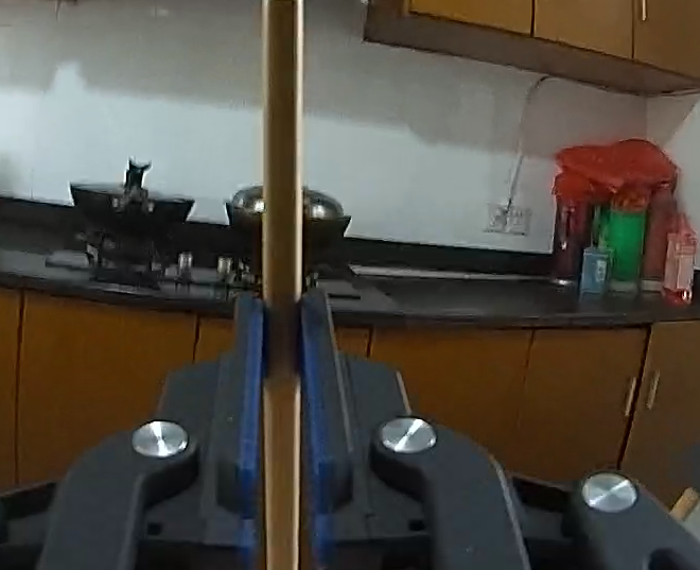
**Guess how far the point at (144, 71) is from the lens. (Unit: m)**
1.77 m.

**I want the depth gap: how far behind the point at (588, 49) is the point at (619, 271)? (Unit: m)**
0.29 m.

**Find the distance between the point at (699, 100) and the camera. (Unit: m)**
1.95 m.

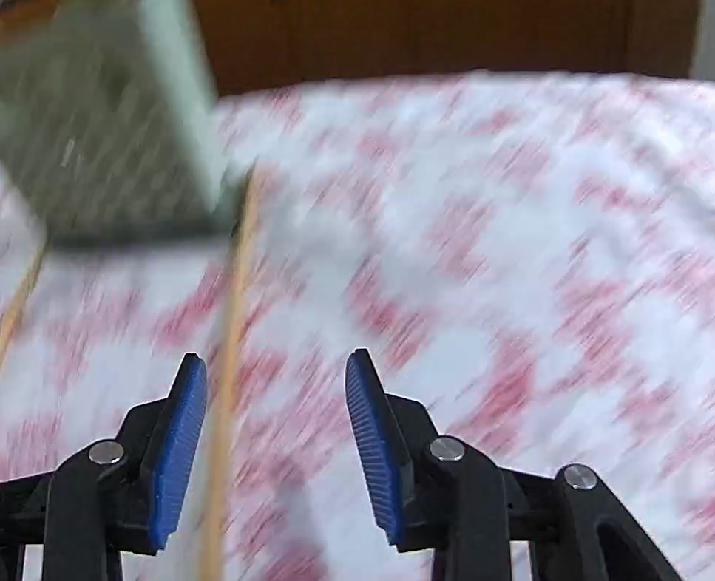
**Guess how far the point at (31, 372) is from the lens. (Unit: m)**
0.20 m.

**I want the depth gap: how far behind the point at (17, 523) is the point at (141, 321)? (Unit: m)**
0.16 m.

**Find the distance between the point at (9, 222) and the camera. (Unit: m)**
0.29 m.

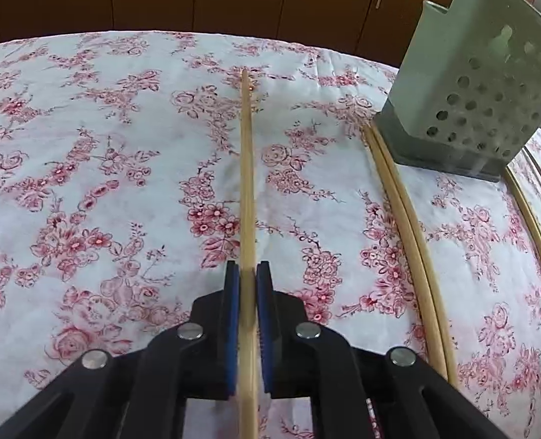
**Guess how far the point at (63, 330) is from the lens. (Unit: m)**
0.10 m.

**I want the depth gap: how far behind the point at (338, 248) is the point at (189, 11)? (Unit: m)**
0.92 m.

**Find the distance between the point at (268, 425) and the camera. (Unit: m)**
0.10 m.

